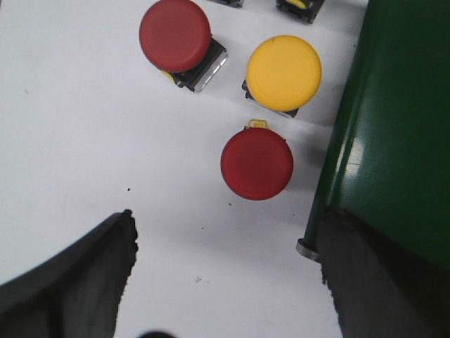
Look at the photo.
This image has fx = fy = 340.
**Question:** Measure the straight-line distance from the red button at (x=256, y=162) to the yellow button at (x=283, y=72). I need it in mm. A rough figure will do. Number only.
**Answer:** 48

**Question:** the yellow button at (x=283, y=72), width
I need it in mm. A rough figure will do. Number only.
**Answer:** 38

**Question:** Teleop here, how wide is the red button at (x=256, y=162) so I can set the jaws, in mm? A rough figure will do. Number only.
**Answer:** 38

